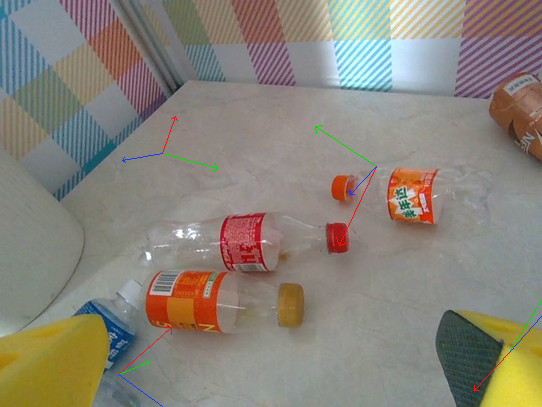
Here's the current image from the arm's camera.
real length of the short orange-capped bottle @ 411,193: 15 centimetres
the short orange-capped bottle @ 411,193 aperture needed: 5 centimetres
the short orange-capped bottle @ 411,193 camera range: 32 centimetres
